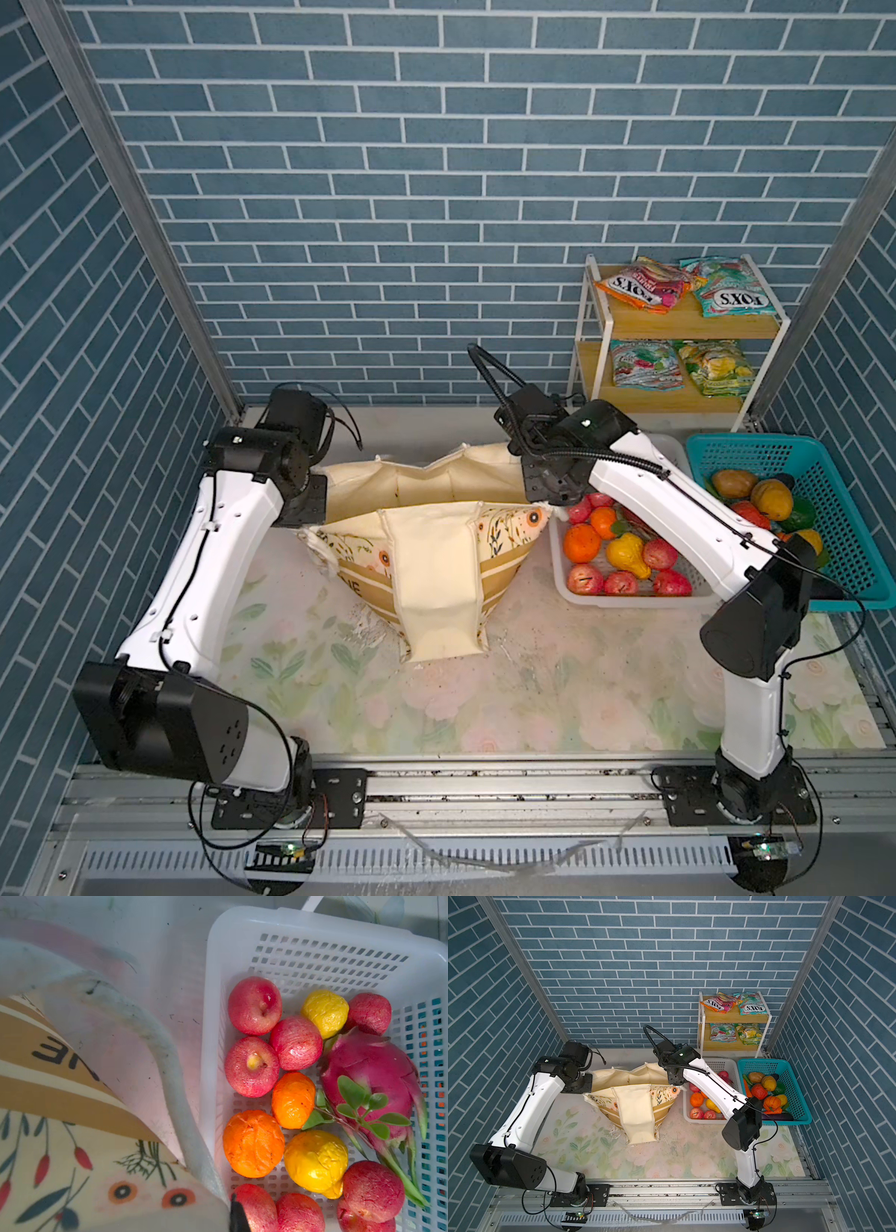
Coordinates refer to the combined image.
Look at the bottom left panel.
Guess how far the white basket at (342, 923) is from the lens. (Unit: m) I'd estimate 0.236 m.
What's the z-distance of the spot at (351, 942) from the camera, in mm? Approximately 245 mm.
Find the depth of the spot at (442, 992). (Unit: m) I'd estimate 0.262 m.
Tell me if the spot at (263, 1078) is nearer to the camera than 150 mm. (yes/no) No.
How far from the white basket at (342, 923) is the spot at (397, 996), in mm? They're about 126 mm apart.
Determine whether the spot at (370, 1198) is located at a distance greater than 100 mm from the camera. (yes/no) Yes.
